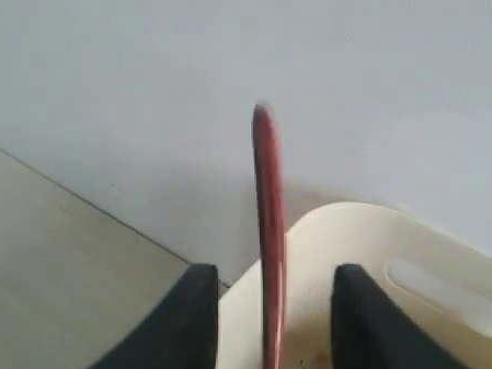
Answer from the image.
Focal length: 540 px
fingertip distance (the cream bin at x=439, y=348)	4.4 centimeters
